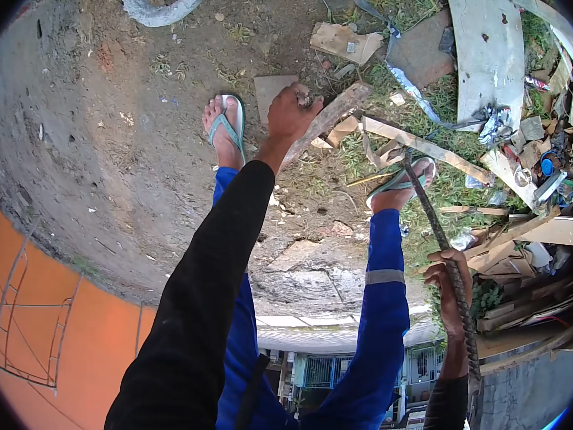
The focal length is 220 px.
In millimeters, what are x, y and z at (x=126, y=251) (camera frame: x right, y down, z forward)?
(-1348, 312, 1480)

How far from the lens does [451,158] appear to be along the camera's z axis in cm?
49.2

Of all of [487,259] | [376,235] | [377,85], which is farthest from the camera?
[487,259]

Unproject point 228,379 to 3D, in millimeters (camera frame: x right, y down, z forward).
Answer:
(-116, 330, 339)

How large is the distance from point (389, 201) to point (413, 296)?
1717 mm

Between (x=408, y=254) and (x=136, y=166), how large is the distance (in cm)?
136.1

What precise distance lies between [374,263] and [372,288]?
2.83 inches

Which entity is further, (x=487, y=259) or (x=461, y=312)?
(x=487, y=259)

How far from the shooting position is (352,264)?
1.243 meters

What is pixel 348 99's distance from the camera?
420 millimetres

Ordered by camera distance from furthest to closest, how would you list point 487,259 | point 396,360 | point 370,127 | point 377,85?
point 487,259 > point 370,127 > point 377,85 > point 396,360

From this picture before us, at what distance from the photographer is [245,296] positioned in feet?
1.592

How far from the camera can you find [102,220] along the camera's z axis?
1146 mm

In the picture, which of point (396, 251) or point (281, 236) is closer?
point (396, 251)

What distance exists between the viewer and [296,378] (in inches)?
305.19

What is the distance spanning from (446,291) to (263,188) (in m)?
0.353

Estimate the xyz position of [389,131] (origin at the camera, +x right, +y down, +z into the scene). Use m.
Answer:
(0.267, -0.217, 0.499)

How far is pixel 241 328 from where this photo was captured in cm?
41.4

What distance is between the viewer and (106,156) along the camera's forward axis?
2.419 ft

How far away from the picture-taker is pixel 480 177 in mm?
486

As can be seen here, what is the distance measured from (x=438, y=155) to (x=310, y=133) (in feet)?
1.223

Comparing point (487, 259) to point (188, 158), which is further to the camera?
point (487, 259)

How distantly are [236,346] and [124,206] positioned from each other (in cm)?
109.5
